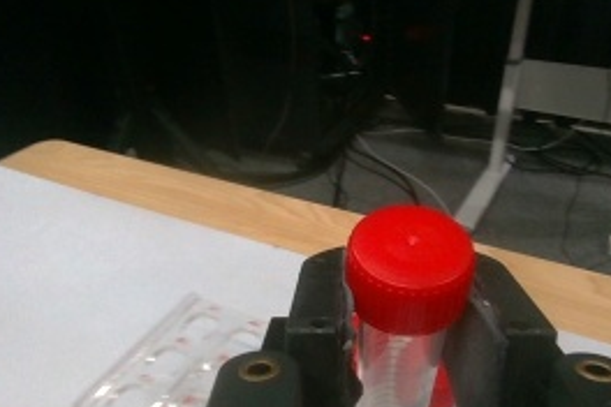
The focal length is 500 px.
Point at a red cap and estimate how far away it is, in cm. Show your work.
Position in the image: (408, 248)
Edge pixels: (346, 270), (473, 270)
Size in the image = 473 - 346 = 127 px
Actual size ≈ 2.0 cm
Distance = focal length * actual size / size in the image = 500 * 2.0 / 127 = 7.9 cm
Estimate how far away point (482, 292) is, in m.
0.08
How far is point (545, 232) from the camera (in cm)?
146.0
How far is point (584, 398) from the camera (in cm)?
6.3
